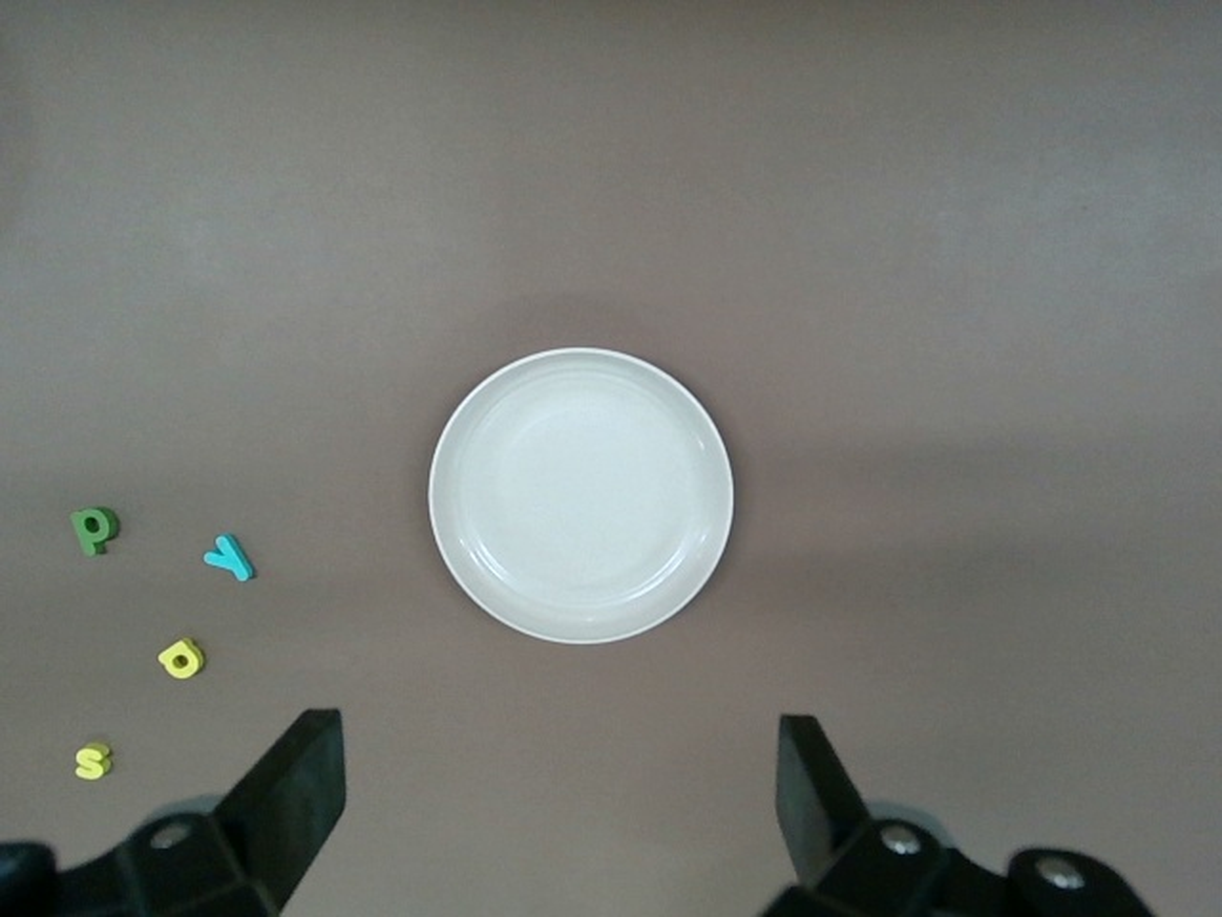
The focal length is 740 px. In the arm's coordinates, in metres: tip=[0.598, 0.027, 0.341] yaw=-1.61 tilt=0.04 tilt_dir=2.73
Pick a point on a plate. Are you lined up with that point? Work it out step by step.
Plate: pixel (583, 486)
Where the gripper would land: (602, 473)
Error right in the image ≈ -0.014 m
Error up in the image ≈ -0.010 m
Image right, in the arm's axes = (cos(yaw), sin(yaw)) = (cos(-1.61), sin(-1.61)) = (-0.039, -0.999)
Image up, in the arm's axes = (-sin(yaw), cos(yaw)) = (0.999, -0.039)
Move = error right · image right + error up · image up = -0.014 · (-0.039, -0.999) + (-0.010) · (0.999, -0.039) = (-0.009, 0.014) m
Target = tip + move = (0.598, 0.027) + (-0.009, 0.014) = (0.589, 0.041) m
Length of the move = √((-0.009)² + 0.014²) = 0.017 m
Lined up (within 0.02 m)? 0.017 < 0.02, so yes
